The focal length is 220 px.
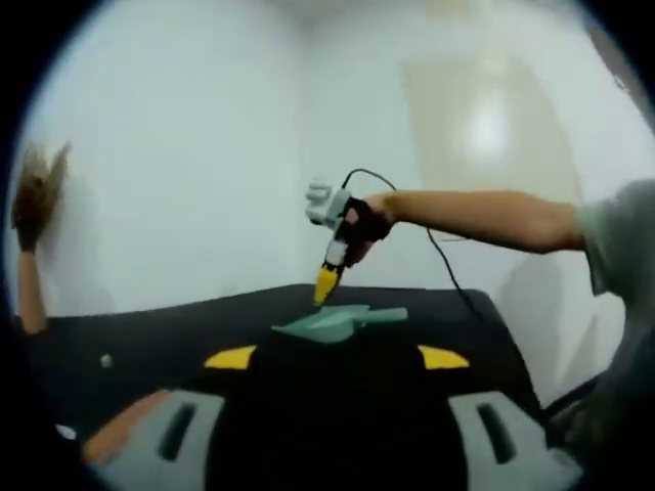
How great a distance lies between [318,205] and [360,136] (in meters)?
0.538

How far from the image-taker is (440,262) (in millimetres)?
626

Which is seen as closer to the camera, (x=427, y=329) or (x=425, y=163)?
(x=427, y=329)

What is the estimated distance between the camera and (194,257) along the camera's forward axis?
0.493 metres

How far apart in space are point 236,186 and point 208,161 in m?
0.131

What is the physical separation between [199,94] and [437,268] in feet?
3.117

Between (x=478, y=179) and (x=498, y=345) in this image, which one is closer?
(x=498, y=345)

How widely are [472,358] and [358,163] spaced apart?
707 millimetres

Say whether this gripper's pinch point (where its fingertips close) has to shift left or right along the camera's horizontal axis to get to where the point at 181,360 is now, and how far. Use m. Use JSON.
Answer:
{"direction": "left", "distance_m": 0.186}

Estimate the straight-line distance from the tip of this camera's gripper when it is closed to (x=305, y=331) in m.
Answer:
0.175

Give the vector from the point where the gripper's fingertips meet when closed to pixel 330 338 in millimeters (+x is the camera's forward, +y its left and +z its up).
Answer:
(152, 8, -72)

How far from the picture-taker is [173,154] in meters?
0.412

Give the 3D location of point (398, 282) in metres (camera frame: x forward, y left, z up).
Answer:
(0.688, -0.201, -0.114)

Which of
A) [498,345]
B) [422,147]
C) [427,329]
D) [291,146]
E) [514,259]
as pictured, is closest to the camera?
[498,345]

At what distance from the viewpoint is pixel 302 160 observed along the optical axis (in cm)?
84.2

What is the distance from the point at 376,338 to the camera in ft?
0.930

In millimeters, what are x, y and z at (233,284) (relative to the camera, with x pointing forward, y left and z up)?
(600, 320, -112)

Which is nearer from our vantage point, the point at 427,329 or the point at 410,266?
the point at 427,329

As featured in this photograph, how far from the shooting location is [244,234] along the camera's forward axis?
0.641 m

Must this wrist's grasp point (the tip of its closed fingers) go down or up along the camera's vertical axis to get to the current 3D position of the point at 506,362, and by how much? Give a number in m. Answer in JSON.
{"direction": "down", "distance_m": 0.072}

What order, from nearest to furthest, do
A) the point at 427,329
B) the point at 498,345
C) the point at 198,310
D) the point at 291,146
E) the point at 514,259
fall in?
the point at 498,345 → the point at 427,329 → the point at 198,310 → the point at 514,259 → the point at 291,146

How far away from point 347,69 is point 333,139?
392 mm

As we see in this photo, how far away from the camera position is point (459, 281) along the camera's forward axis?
599mm

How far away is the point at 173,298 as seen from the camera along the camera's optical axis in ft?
1.405

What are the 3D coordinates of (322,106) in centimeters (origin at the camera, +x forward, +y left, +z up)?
(78.9, 6.6, 61.5)

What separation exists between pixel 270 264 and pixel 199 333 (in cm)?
46.8

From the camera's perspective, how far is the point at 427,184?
633mm
